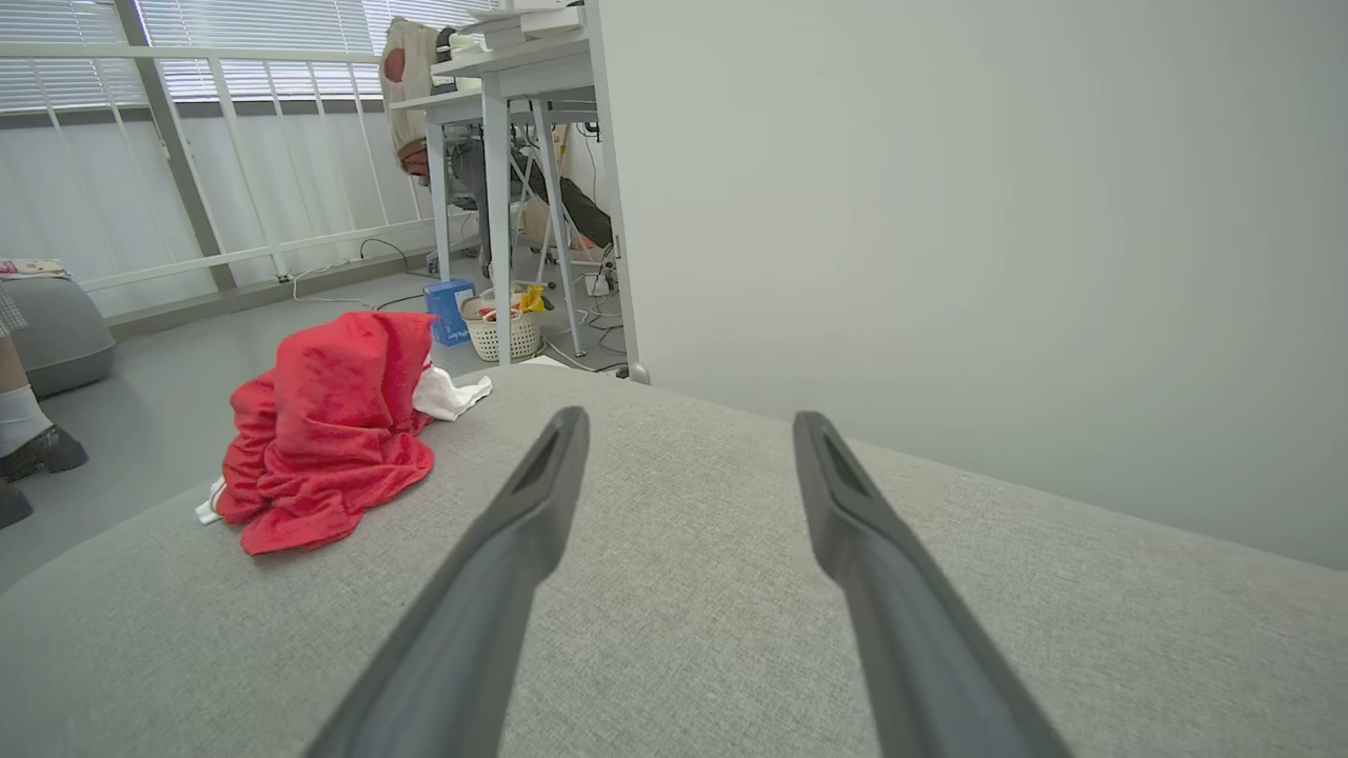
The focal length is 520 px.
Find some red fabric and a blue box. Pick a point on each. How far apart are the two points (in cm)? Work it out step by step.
Red fabric: pixel (324, 454), depth ≈ 33.8 cm
Blue box: pixel (447, 293), depth ≈ 168.9 cm
Offset across the image ≈ 60.7 cm
Depth offset = 168.9 - 33.8 = 135.1 cm
Distance = sqrt(offset across the image^2 + depth offset^2) = sqrt(60.7^2 + 135.1^2) = 148.1 cm
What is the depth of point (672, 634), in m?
0.245
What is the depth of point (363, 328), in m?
0.380
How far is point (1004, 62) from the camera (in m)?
0.420
